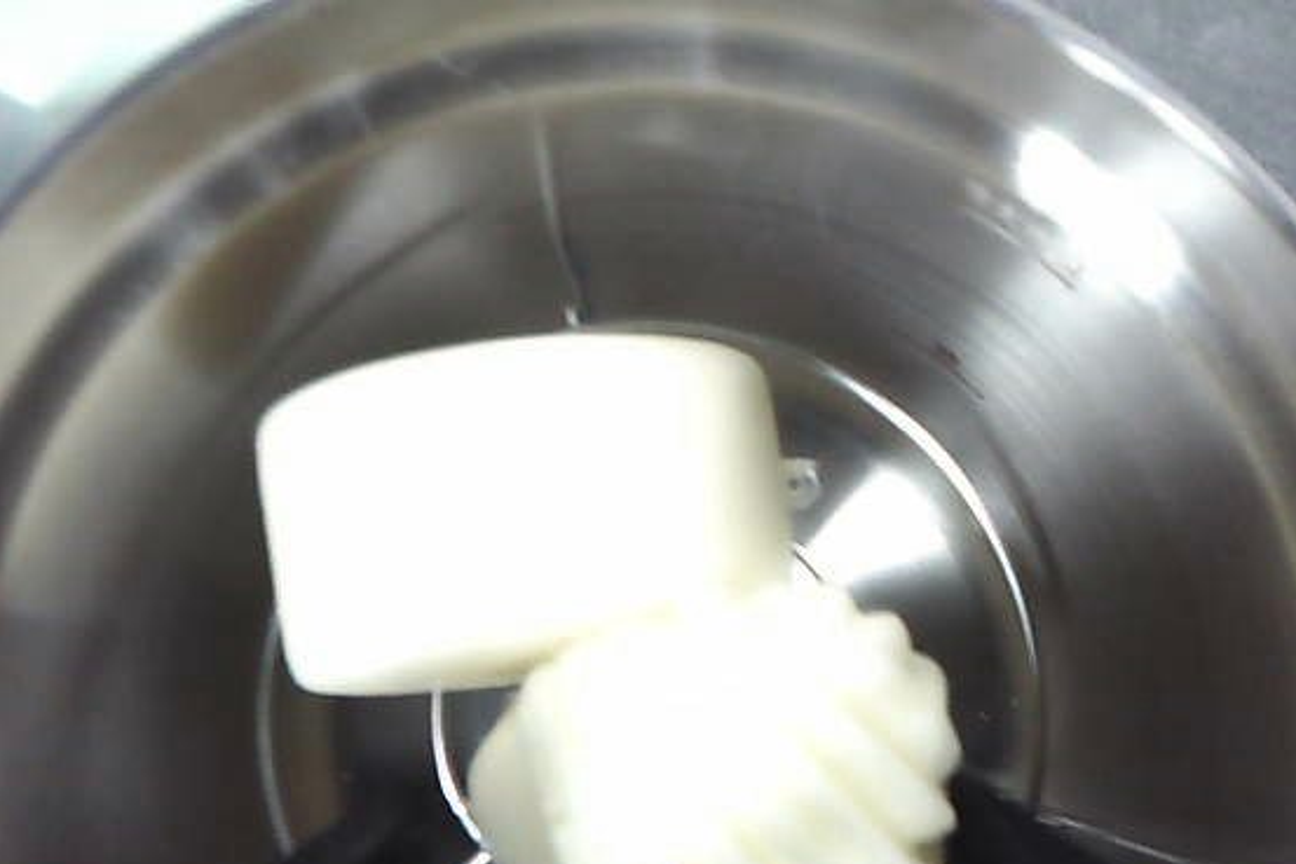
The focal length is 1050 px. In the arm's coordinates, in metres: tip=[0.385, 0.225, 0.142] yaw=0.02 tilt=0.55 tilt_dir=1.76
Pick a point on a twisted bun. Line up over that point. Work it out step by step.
Twisted bun: at (722, 797)
Spot straight below the gripper: (692, 812)
Error right in the image: about 0.005 m
Error up in the image: about 0.003 m
Image right, in the arm's axes = (cos(yaw), sin(yaw)) = (cos(0.02), sin(0.02)) = (1.000, 0.020)
Image up, in the arm's axes = (-sin(yaw), cos(yaw)) = (-0.020, 1.000)
Move = error right * image right + error up * image up = 0.005 * (1.000, 0.020) + 0.003 * (-0.020, 1.000) = (0.005, 0.003) m
Target = tip + move = (0.385, 0.225) + (0.005, 0.003) = (0.390, 0.228) m
Distance to move = sqrt(0.005^2 + 0.003^2) = 0.006 m
Lined up before moving (within 0.02 m)? 0.006 < 0.02, so yes
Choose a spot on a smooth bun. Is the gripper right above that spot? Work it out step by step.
Smooth bun: at (512, 504)
Spot straight below the gripper: (692, 812)
Error right in the image: about -0.016 m
Error up in the image: about 0.031 m
Image right, in the arm's axes = (cos(yaw), sin(yaw)) = (cos(0.02), sin(0.02)) = (1.000, 0.020)
Image up, in the arm's axes = (-sin(yaw), cos(yaw)) = (-0.020, 1.000)
Move = error right * image right + error up * image up = -0.016 * (1.000, 0.020) + 0.031 * (-0.020, 1.000) = (-0.017, 0.031) m
Target = tip + move = (0.385, 0.225) + (-0.017, 0.031) = (0.368, 0.256) m
Distance to move = sqrt((-0.017)^2 + 0.031^2) = 0.035 m
Lined up (within 0.02 m)? 0.035 >= 0.02, so no
